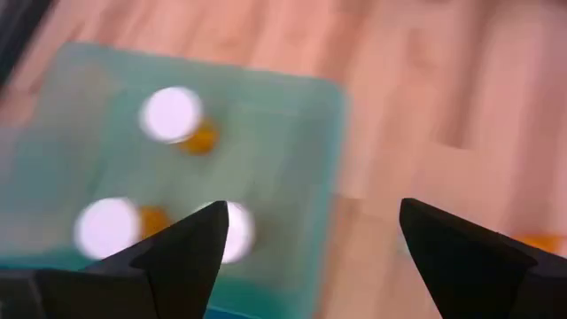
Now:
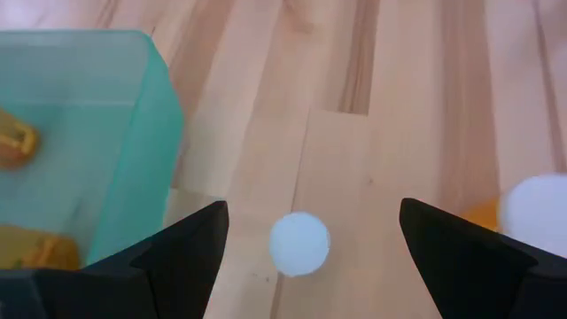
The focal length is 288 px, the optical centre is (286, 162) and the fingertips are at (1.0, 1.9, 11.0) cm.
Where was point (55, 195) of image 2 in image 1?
[233, 177]
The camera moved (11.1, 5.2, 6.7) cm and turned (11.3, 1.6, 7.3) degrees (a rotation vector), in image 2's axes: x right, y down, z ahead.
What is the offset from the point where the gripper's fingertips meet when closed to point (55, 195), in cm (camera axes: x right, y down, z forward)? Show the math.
Same point in image 1: (233, 177)
Lens distortion: small
Without the rotation = (233, 177) rotated by (-11.3, -1.6, -7.3) degrees = (229, 243)
Parallax in x = 229 - 55 = 174 px
Pixels from centre = 229 - 286 = -57 px
Depth = (focal length × move right - pixels from centre × move ahead) / parallax = (288 × 11.1 - (-57) × 6.7) / 174 = (3196.8 - (-381.9)) / 174 = 3578.7 / 174 = 20.6 cm
Right of the camera ≈ -16.8 cm
Down from the camera ≈ 2.4 cm
From the fingertips = (right, down, depth) - fingertips = (-16.8, 2.4, 20.6) - (1.0, 1.9, 11.0) = (-17.8, 0.5, 9.6) cm
Between the fingers? no
